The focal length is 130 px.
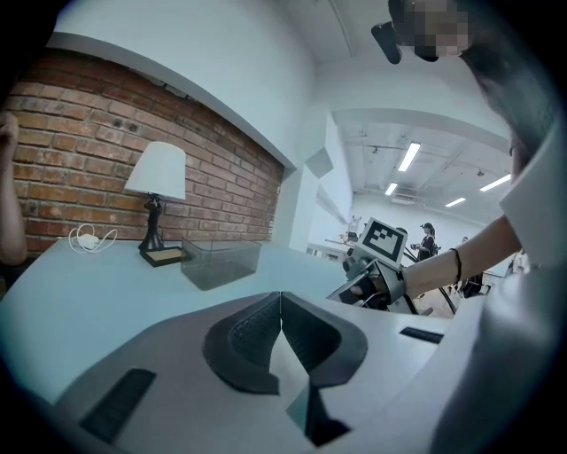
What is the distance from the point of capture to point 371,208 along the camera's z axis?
438.6 cm

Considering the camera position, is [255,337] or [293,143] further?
[293,143]

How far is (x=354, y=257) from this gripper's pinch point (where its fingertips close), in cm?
14.0

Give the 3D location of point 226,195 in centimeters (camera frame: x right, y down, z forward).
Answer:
(-32.6, -18.8, 74.4)

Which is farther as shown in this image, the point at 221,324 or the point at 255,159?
the point at 255,159

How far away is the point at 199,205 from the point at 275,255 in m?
0.48

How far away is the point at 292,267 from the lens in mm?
572

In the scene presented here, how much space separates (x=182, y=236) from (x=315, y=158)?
1.14m

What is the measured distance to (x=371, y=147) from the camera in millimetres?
2490

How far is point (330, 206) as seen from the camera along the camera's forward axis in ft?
8.54

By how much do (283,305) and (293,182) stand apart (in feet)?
3.69

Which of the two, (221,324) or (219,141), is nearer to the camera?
(221,324)

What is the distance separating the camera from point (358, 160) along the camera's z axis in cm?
318.0

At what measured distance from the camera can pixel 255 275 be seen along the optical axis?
41.8 centimetres

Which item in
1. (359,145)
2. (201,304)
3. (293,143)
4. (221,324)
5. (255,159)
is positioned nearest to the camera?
(221,324)

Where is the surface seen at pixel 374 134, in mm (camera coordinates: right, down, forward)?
(1895, -1908, 2082)

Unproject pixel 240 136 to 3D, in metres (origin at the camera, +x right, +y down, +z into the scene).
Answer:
(-0.257, -0.572, 0.723)

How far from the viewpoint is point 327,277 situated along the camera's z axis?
20.05 inches

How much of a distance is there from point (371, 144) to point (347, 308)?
3.64 meters

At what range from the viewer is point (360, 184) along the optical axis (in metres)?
4.53

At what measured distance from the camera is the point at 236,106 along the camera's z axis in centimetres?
50.8

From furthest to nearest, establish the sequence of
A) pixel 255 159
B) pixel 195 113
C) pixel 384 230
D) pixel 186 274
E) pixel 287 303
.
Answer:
1. pixel 255 159
2. pixel 195 113
3. pixel 186 274
4. pixel 384 230
5. pixel 287 303

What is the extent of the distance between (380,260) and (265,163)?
100.8 centimetres

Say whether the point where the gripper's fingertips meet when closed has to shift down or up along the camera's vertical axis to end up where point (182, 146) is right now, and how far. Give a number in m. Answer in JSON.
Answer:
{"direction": "up", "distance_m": 0.425}

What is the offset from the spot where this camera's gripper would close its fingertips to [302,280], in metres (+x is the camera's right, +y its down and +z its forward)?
(0.065, 0.132, 0.335)

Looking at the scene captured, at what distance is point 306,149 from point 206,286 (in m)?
1.20

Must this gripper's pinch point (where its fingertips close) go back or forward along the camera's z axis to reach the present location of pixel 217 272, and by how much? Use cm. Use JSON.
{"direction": "forward", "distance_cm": 17.8}
